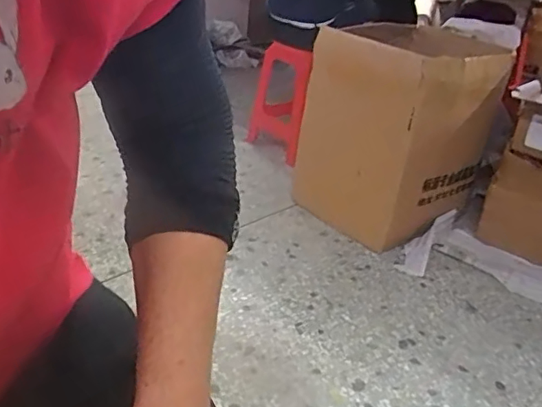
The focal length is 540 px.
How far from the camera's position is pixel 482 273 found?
1629mm

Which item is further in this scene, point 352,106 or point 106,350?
point 352,106

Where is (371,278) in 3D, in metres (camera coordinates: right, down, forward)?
(0.292, 0.218, 1.577)

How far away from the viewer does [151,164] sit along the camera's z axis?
35.0cm

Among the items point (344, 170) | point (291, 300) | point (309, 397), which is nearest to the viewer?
point (309, 397)

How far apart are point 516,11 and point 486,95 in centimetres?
52.7

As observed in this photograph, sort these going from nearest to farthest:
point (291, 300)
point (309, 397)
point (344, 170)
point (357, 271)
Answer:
1. point (309, 397)
2. point (291, 300)
3. point (357, 271)
4. point (344, 170)

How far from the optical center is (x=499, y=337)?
1.382 meters

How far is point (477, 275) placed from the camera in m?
1.615

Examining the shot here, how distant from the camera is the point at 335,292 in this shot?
4.874 ft

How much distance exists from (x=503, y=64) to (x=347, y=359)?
3.130 feet

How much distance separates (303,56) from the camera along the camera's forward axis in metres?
1.967

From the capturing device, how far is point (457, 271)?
1.624 meters

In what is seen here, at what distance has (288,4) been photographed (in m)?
2.001

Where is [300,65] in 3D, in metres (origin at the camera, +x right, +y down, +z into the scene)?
(0.105, -0.497, 1.963)

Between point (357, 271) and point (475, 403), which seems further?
point (357, 271)

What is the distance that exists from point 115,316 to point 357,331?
39.92 inches

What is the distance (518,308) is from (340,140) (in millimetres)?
723

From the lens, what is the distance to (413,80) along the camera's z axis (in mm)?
1504

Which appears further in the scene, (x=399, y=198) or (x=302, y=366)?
(x=399, y=198)

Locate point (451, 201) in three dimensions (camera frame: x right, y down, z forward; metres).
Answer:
(0.609, -0.006, 1.838)

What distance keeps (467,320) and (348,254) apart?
0.393m

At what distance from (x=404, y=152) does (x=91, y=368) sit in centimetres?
128.2
